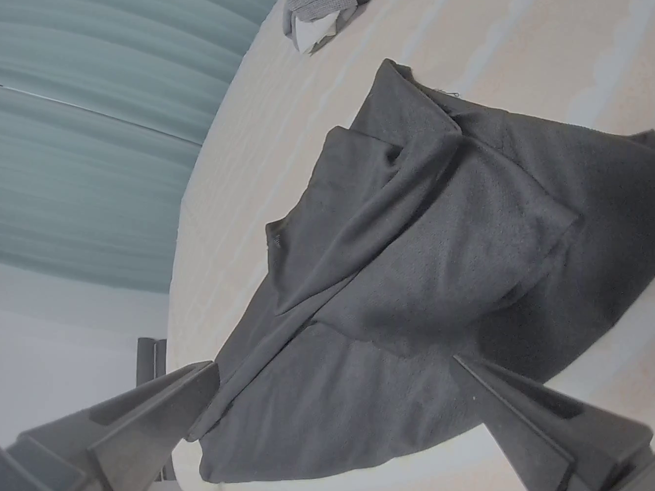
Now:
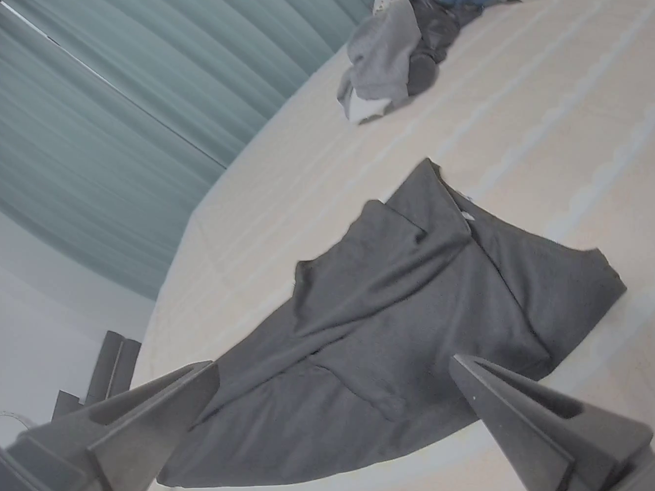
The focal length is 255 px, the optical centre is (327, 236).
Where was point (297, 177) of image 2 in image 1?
[261, 131]
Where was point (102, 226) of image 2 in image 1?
[101, 240]
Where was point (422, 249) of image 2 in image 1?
[401, 171]
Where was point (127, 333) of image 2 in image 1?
[157, 334]
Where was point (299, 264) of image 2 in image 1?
[268, 228]
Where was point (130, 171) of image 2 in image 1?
[109, 178]
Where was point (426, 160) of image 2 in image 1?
[386, 61]
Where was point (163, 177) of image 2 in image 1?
[144, 174]
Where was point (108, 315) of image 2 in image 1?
[138, 324]
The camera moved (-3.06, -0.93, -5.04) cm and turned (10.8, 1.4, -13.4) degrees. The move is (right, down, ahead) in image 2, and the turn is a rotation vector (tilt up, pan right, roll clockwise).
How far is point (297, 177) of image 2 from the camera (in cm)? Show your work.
Match in image 1: (261, 131)
Lens distortion: too large to triangulate
Depth ≈ 50.3 cm
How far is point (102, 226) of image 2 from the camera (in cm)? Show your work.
Match in image 1: (101, 240)
Lens distortion: too large to triangulate
Depth ≈ 160.3 cm
